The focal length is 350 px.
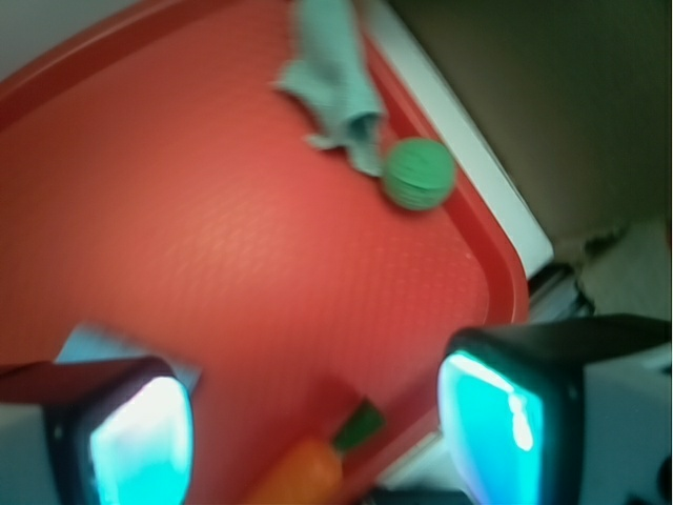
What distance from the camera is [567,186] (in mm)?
205

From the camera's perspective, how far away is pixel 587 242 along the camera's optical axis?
0.215m

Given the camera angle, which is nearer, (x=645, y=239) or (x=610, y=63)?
(x=610, y=63)

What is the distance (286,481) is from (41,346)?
149mm

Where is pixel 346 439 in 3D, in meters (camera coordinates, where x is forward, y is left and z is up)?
(0.182, -0.014, -0.097)

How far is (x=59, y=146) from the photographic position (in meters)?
0.189

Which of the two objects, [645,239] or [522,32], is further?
[645,239]

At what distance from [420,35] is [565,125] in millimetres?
114

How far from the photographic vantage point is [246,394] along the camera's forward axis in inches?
7.54

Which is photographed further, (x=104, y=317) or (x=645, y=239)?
(x=645, y=239)

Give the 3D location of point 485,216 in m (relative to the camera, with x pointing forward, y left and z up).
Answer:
(0.207, -0.100, 0.025)

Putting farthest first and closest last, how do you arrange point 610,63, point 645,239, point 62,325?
point 645,239
point 62,325
point 610,63

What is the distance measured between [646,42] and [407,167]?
12.2 centimetres

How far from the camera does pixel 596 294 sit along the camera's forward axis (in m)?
0.214

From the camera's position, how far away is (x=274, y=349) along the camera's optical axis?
0.196 meters

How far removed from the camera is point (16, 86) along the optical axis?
0.179 m

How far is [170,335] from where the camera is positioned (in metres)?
0.188

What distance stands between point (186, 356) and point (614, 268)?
27.6 cm

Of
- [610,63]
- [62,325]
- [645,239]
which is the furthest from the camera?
[645,239]

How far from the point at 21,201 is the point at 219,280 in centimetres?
12.1

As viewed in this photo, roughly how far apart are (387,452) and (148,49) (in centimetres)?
27.6

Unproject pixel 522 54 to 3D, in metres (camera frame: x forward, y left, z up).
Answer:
(0.182, -0.113, 0.113)

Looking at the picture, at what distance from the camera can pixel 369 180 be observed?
0.216 meters
